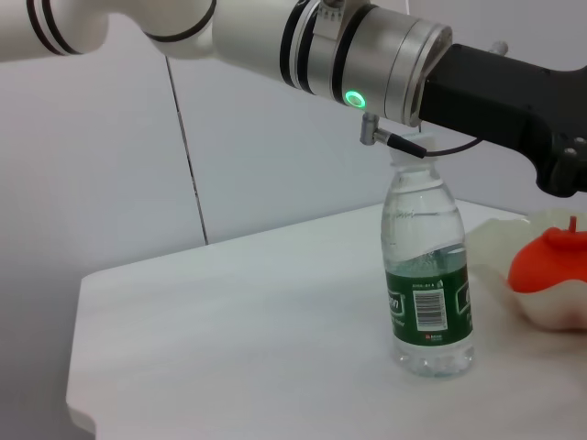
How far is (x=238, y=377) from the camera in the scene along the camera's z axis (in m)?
0.46

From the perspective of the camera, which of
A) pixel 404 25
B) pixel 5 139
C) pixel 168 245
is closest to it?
pixel 404 25

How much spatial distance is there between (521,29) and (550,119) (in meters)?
0.46

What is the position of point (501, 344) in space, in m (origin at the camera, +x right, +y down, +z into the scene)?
(0.161, 0.098, 0.448)

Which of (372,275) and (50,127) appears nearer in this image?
(372,275)

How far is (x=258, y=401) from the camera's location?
0.42 metres

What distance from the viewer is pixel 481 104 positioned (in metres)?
0.32

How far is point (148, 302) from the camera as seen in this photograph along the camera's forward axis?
2.205 ft

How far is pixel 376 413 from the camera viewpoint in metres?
0.38

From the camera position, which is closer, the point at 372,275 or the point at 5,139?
the point at 372,275

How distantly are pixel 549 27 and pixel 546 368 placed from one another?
43.3 cm

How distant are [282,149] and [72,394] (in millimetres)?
533

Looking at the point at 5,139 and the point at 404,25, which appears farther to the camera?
the point at 5,139

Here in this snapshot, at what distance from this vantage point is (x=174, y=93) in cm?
84.2

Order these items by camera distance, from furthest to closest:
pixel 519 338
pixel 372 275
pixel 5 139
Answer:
pixel 5 139 > pixel 372 275 > pixel 519 338

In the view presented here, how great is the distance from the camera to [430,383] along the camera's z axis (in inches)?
16.07

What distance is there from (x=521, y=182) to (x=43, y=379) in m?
0.76

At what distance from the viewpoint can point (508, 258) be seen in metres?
0.54

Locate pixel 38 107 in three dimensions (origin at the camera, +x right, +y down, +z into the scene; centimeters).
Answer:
(-36.5, -15.9, 78.3)

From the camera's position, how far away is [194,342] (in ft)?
1.77

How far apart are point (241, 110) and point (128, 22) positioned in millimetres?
202

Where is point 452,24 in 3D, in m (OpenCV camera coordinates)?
(0.225, -0.290, 0.824)

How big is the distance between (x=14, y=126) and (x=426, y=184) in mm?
630
